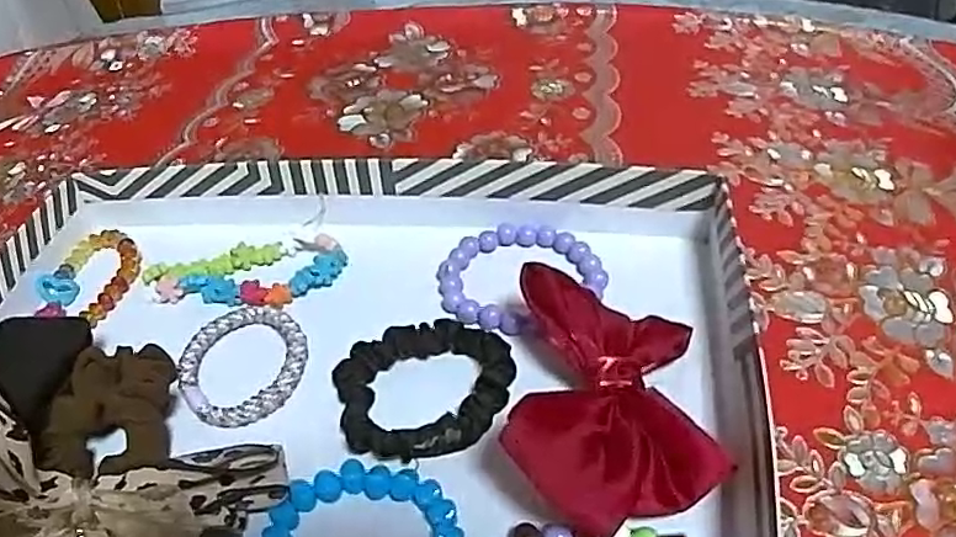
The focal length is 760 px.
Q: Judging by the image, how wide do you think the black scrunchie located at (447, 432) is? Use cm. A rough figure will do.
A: 6 centimeters
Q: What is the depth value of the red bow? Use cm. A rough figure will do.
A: 22 centimeters
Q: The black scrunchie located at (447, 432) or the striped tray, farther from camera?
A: The striped tray
